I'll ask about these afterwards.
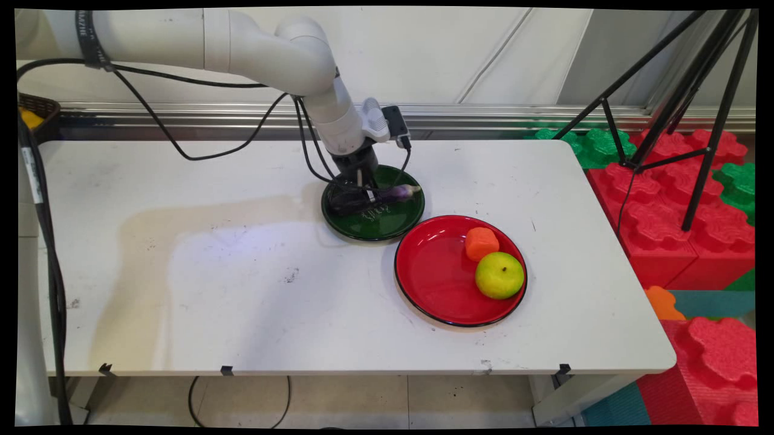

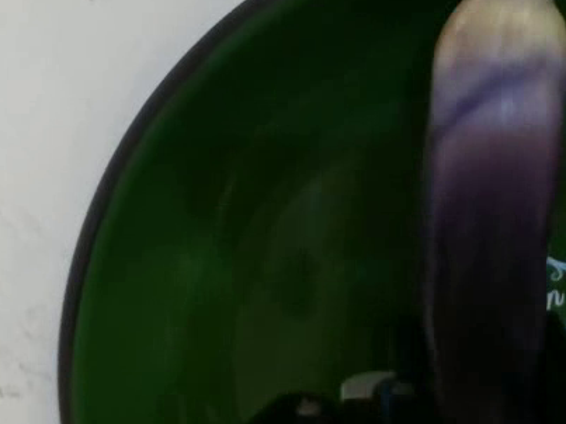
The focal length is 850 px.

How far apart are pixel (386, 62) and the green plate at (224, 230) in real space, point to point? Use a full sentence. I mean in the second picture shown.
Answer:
The distance of pixel (386, 62) from the green plate at (224, 230) is about 0.062 meters.
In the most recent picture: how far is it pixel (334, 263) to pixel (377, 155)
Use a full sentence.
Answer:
The Euclidean distance from pixel (334, 263) to pixel (377, 155) measures 0.031 meters.
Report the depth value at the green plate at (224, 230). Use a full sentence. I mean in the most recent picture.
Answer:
The camera sees the green plate at (224, 230) at a depth of 0.228 meters.
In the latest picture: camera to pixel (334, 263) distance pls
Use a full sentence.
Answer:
Pixel (334, 263) sits 0.226 meters from the camera.
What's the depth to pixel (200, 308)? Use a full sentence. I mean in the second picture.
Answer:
The camera's distance to pixel (200, 308) comes out to 0.229 meters.
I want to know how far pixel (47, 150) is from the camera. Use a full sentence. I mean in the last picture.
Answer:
From the lens, pixel (47, 150) is about 0.251 meters away.
